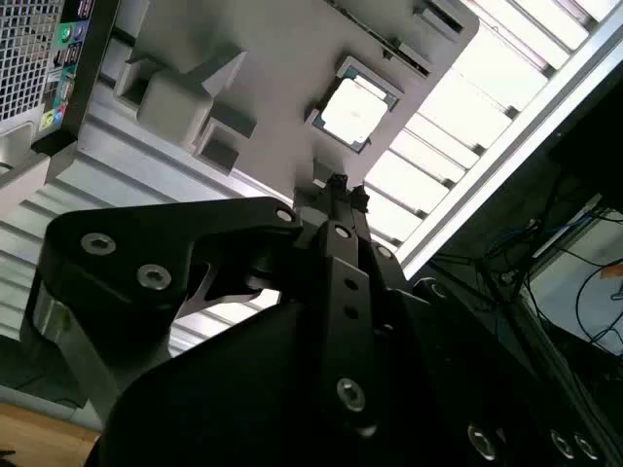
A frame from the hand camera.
Taking 200 millimetres as the threshold, is the cpu @ 356,107 beyond it from the camera? Answer: yes
What distance is pixel 474,426 from the camera at? Reply in plain English. Answer: About 67 millimetres.
depth from camera for pixel 364,69
Reply in plain English. Answer: It's roughly 297 millimetres from the lens.
I'm trying to figure out how much farther back pixel 422,170 is than pixel 189,21. Any idea? Reply in plain English. Answer: Estimated 70 millimetres.
I'd like to know which is nearer the camera: pixel 496,150 or pixel 500,277. Reply in plain English. Answer: Pixel 496,150 is closer.
